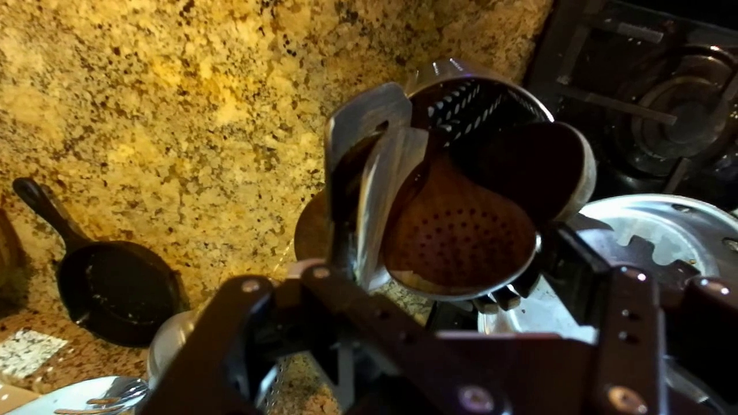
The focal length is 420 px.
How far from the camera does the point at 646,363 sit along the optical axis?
0.254 feet

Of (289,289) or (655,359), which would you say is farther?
(289,289)

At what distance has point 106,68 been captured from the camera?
0.458 metres

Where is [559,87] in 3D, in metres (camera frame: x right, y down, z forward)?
(0.177, -0.114, 0.398)

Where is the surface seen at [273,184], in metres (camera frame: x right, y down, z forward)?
(-0.114, -0.027, 0.491)

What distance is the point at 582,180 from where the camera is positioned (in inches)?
8.45

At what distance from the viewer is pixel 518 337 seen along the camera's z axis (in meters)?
0.097

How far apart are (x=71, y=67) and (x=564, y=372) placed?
0.558 m

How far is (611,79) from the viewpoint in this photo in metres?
0.409

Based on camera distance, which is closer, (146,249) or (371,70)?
(371,70)

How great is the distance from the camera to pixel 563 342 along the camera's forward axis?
3.74 inches

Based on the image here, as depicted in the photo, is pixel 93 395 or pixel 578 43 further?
pixel 578 43

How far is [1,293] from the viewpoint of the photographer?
583 mm

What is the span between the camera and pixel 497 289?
0.217 metres

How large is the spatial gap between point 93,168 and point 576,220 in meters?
0.527

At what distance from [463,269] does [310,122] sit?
0.955 ft

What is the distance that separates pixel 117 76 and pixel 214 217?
18.4 centimetres

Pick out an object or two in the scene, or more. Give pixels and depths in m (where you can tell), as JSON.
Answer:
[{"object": "spatula", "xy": [369, 109]}, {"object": "perforated spoon", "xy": [462, 242], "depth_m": 0.233}]
